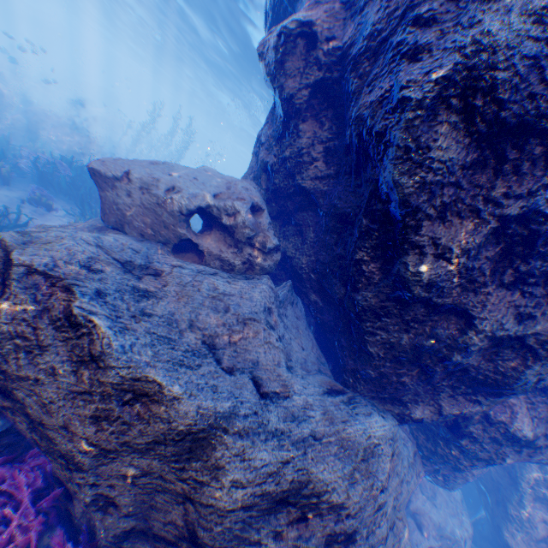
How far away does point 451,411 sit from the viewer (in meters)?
4.46

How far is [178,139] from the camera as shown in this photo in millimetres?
62656

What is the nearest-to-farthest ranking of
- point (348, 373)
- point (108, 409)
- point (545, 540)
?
point (108, 409)
point (348, 373)
point (545, 540)

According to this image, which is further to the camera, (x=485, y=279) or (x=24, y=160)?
(x=24, y=160)

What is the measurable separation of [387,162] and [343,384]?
3.74m

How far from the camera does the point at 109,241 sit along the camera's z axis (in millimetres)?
4305

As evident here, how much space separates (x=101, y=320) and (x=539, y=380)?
219 inches

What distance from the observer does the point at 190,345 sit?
11.7 ft

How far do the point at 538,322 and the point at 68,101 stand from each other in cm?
4754

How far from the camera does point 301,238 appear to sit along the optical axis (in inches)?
221

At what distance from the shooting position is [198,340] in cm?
371

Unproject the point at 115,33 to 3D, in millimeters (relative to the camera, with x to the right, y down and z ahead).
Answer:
(-23079, -34898, 39812)

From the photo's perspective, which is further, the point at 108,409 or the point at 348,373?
the point at 348,373

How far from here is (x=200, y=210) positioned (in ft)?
17.3

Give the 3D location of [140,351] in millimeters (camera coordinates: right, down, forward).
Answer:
(-1459, 849, 3002)

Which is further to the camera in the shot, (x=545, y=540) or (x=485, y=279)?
(x=545, y=540)

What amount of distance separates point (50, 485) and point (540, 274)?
708 centimetres

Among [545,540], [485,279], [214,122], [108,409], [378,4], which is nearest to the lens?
[108,409]

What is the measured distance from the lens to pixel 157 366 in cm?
299

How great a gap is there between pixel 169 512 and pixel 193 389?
5.14 ft

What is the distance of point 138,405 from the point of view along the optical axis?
9.70ft

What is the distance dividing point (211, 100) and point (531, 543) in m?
44.8

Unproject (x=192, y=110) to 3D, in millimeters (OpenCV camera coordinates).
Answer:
(-16545, -33176, 55438)
